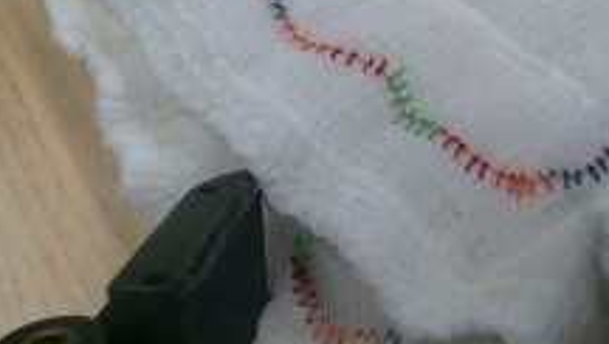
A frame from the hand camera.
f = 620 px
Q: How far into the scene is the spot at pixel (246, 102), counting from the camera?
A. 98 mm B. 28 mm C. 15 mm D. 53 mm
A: A
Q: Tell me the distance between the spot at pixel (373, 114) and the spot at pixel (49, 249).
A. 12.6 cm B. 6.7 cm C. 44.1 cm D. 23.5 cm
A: B
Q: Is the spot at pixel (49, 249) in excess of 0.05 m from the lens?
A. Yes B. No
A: A
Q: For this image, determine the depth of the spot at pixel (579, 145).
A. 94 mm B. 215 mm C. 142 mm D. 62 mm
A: A
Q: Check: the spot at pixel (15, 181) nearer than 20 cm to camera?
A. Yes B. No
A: A
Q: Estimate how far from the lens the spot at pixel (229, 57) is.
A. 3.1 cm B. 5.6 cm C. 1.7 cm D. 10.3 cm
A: D
